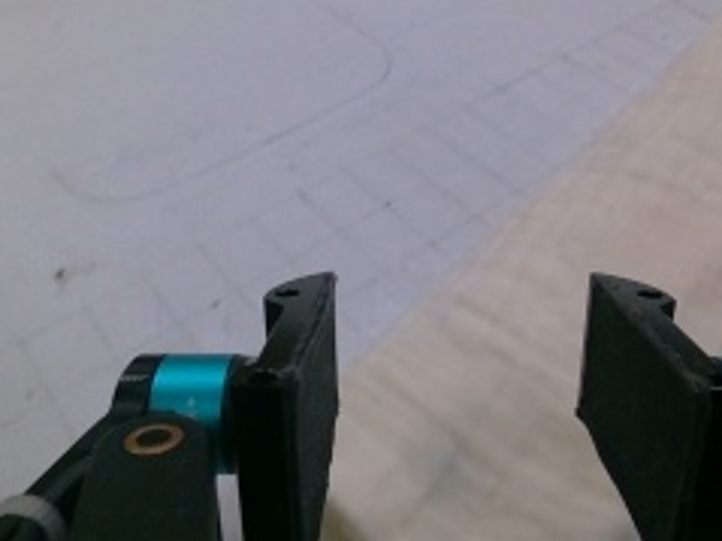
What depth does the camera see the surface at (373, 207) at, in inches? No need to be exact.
9 in, roughly.
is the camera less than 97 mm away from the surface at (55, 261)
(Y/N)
N
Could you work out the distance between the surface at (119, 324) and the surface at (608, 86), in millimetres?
Around 209 mm, point to point.
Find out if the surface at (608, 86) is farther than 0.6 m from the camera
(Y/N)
N
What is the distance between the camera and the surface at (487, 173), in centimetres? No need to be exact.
Around 23 cm.
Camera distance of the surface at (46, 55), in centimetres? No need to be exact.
30 cm, roughly.
